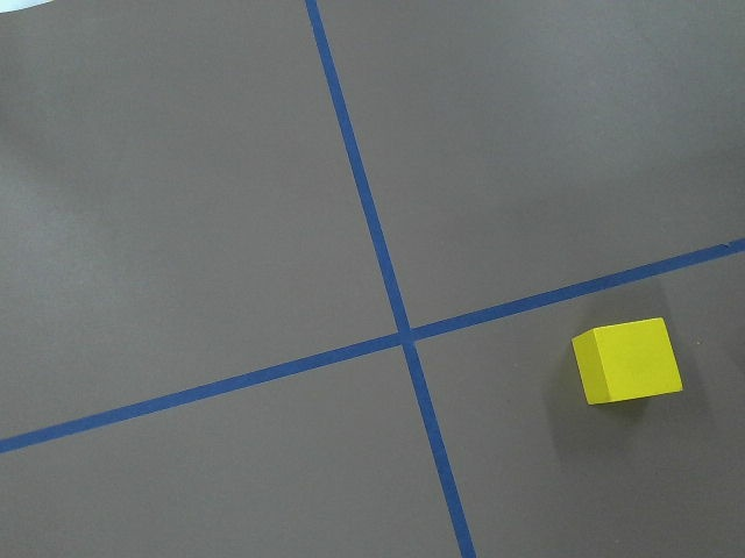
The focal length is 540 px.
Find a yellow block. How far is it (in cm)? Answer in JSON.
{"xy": [624, 359], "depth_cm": 36.9}
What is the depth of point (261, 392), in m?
0.42
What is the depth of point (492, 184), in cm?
45.4
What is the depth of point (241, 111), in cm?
47.9
